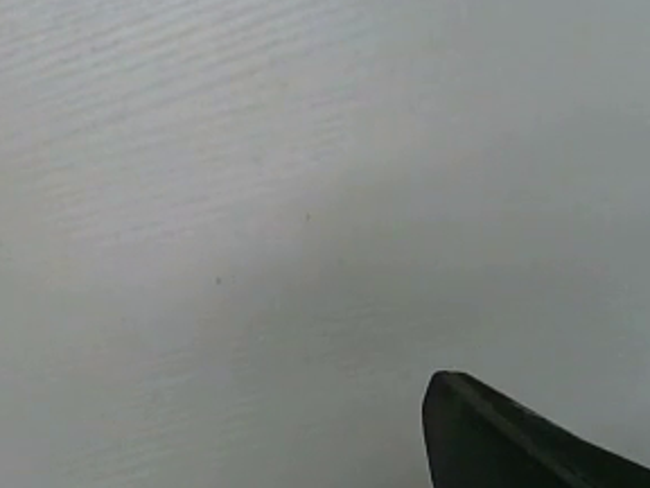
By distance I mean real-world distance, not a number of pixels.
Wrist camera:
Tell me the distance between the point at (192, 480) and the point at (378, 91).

0.163 m

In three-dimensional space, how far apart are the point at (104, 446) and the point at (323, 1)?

0.188 m

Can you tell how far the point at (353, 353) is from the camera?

0.335 m

